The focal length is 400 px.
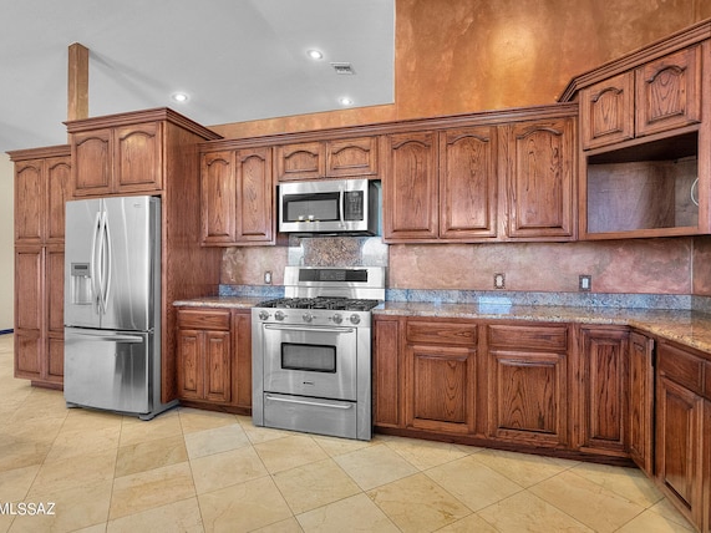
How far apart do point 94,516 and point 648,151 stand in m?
3.81

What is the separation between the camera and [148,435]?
112 inches

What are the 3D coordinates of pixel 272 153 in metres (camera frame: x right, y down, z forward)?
(-0.73, -0.98, 3.44)

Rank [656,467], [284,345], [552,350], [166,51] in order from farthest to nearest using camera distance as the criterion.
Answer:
[166,51] → [284,345] → [552,350] → [656,467]

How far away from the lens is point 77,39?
12.8 ft

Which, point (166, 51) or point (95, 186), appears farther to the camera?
point (166, 51)

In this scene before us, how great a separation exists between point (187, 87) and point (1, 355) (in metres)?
4.26

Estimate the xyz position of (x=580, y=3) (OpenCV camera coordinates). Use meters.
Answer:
(1.72, -2.02, 3.08)

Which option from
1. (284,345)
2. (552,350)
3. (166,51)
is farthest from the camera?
(166,51)

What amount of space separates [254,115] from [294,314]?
11.5 ft

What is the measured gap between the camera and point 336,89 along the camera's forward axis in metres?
4.75

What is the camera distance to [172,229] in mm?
3274

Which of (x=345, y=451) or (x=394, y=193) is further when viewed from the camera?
(x=394, y=193)

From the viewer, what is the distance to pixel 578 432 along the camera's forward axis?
97.1 inches

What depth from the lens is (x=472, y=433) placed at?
104 inches

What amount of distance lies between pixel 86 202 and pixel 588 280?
4.06m

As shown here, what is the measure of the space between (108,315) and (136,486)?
155 centimetres

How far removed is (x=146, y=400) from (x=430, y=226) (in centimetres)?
263

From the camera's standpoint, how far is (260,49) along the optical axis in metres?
4.13

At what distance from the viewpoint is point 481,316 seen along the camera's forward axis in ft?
8.55

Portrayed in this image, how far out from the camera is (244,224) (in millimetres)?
3515

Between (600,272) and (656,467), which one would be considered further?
(600,272)

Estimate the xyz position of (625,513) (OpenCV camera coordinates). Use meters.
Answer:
(1.33, 1.22, 1.99)
